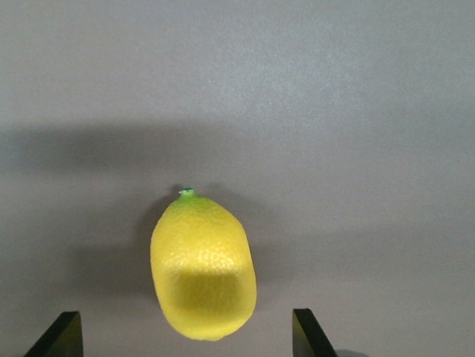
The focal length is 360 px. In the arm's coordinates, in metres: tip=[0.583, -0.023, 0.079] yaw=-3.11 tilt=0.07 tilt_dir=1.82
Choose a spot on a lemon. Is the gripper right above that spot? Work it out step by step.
Lemon: pixel (202, 267)
Where the gripper would land: (189, 288)
Offset right in the picture ~ 0.006 m
Offset up in the picture ~ 0.011 m
Picture right, in the arm's axes = (cos(yaw), sin(yaw)) = (cos(-3.11), sin(-3.11)) = (-1.000, -0.032)
Picture up, in the arm's axes = (-sin(yaw), cos(yaw)) = (0.032, -1.000)
Move = offset right * picture right + offset up * picture up = 0.006 * (-1.000, -0.032) + 0.011 * (0.032, -1.000) = (-0.006, -0.011) m
Goal = tip + move = (0.583, -0.023) + (-0.006, -0.011) = (0.577, -0.034) m
Distance to move = sqrt((-0.006)**2 + (-0.011)**2) = 0.013 m
Lined up (within 0.02 m)? 0.013 < 0.02, so yes
